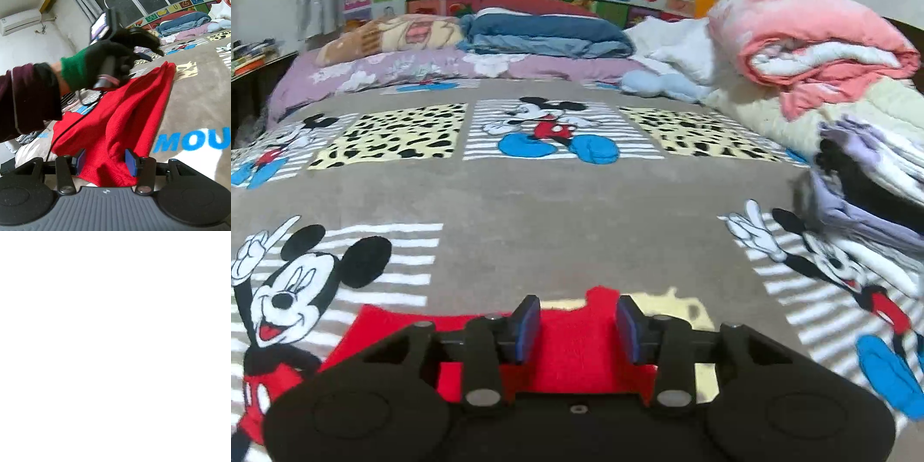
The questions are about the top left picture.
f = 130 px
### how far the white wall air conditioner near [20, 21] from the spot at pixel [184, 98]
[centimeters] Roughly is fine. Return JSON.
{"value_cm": 252}

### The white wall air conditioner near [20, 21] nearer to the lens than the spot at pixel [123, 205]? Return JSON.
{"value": false}

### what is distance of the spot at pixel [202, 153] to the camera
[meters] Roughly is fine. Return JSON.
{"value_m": 0.11}

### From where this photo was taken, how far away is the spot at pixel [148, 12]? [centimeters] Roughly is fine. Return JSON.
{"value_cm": 129}

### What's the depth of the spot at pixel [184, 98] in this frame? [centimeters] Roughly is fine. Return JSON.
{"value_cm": 20}

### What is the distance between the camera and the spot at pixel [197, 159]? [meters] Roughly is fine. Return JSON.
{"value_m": 0.10}

